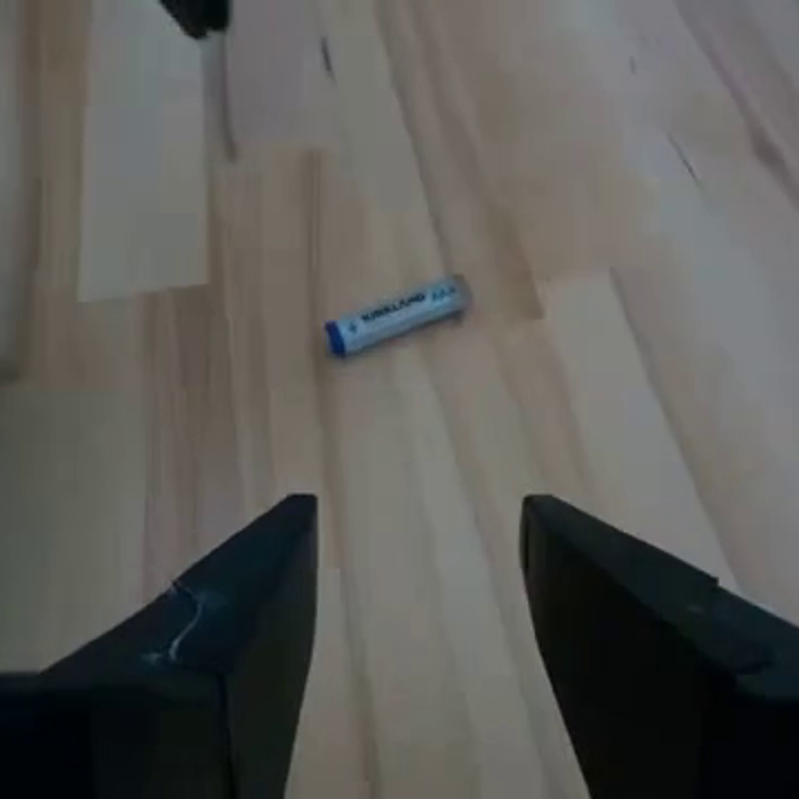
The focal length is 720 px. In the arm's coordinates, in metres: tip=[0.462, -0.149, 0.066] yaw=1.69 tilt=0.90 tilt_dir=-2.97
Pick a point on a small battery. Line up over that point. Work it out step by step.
Small battery: pixel (431, 302)
Where the gripper would land: (410, 634)
Error right in the picture ≈ 0.009 m
Error up in the picture ≈ 0.094 m
Picture right, in the arm's axes = (cos(yaw), sin(yaw)) = (cos(1.69), sin(1.69)) = (-0.119, 0.993)
Picture up, in the arm's axes = (-sin(yaw), cos(yaw)) = (-0.993, -0.119)
Move = error right · picture right + error up · picture up = 0.009 · (-0.119, 0.993) + 0.094 · (-0.993, -0.119) = (-0.094, -0.002) m
Goal = tip + move = (0.462, -0.149) + (-0.094, -0.002) = (0.368, -0.151) m
Length of the move = √((-0.094)² + (-0.002)²) = 0.094 m
Lined up before moving (within 0.02 m)? 0.094 ≥ 0.02, so no
